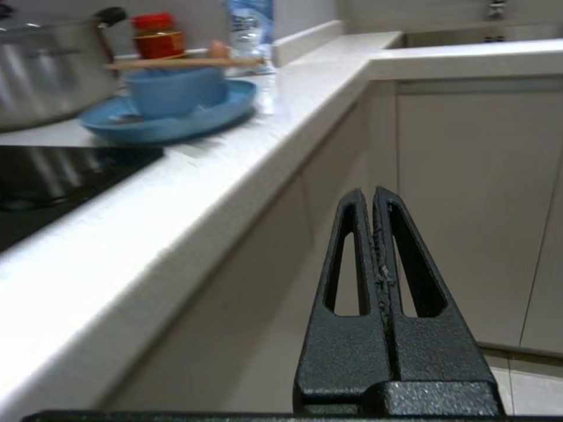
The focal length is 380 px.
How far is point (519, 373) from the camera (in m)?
1.04
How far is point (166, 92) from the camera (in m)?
0.39
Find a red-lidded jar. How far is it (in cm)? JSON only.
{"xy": [158, 38], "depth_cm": 68.5}
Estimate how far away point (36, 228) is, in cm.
26.8
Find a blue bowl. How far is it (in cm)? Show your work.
Location: (170, 91)
Edge pixels: (130, 96), (227, 85)
Apparent size = sqrt((227 - 130)**2 + (96 - 85)**2) = 98 px
Physical size ~ 10.1 cm
Depth = focal length * physical size / apparent size = 380 * 10.1 / 98 = 39.2 cm
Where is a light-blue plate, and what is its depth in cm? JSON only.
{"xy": [170, 129], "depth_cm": 38.7}
